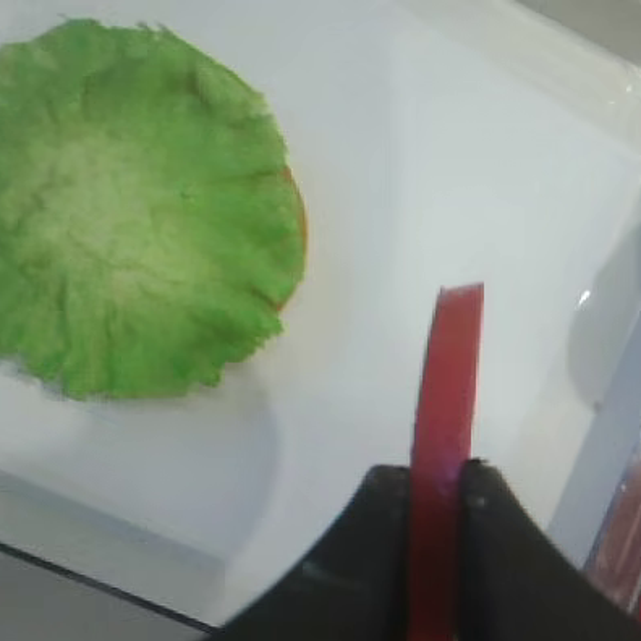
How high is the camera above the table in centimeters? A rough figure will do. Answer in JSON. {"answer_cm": 28}
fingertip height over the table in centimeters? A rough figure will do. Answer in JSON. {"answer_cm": 16}
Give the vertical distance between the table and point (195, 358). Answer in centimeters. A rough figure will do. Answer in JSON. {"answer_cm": 2}
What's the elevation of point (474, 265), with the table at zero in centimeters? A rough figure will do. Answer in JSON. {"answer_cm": 0}
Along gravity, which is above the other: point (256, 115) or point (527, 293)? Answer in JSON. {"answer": "point (256, 115)"}
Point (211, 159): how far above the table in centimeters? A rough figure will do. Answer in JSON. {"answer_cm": 2}
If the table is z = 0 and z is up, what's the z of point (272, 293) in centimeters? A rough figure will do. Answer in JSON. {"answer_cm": 2}
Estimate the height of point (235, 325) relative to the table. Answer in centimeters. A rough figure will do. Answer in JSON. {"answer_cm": 2}
